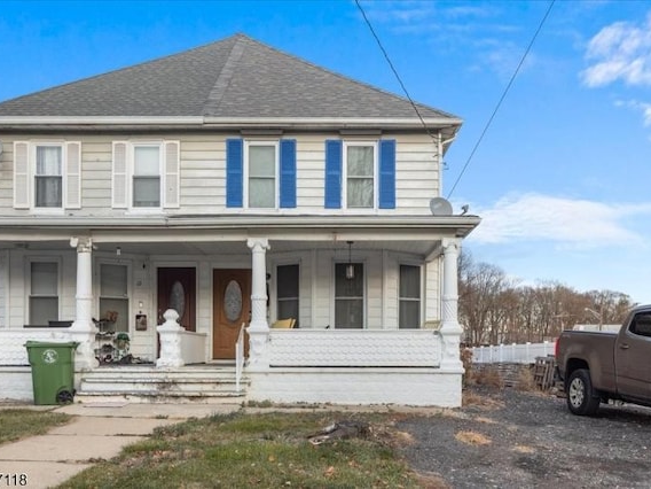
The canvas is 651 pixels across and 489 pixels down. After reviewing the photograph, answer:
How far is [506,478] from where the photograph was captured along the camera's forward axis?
236 inches

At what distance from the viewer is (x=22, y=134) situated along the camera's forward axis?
13.3 meters

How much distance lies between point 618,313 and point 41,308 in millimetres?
63284

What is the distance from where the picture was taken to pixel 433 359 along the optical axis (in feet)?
36.5

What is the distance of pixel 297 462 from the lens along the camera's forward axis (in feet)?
20.0

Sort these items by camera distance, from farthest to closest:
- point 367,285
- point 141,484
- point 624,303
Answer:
1. point 624,303
2. point 367,285
3. point 141,484

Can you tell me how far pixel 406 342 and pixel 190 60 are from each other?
9494mm

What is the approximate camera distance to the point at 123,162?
13.3 metres

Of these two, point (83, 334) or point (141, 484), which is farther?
point (83, 334)

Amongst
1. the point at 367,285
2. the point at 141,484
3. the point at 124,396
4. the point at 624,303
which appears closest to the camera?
the point at 141,484

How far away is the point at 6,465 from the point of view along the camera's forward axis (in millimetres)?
6259

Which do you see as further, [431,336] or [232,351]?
[232,351]

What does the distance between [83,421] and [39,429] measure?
828 mm

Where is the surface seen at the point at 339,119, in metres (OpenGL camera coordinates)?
(0.30, 2.56, -13.11)

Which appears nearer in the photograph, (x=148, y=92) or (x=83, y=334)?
(x=83, y=334)

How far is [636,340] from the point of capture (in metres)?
8.88

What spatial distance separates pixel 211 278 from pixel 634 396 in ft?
28.1

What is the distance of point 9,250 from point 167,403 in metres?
5.18

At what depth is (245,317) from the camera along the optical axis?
45.1 feet

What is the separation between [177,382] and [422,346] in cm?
430

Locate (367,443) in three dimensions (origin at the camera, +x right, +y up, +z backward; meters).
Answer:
(0.46, -2.17, -6.93)

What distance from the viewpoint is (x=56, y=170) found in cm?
1335

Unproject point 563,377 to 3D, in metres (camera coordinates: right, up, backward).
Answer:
(3.94, -2.19, -10.50)
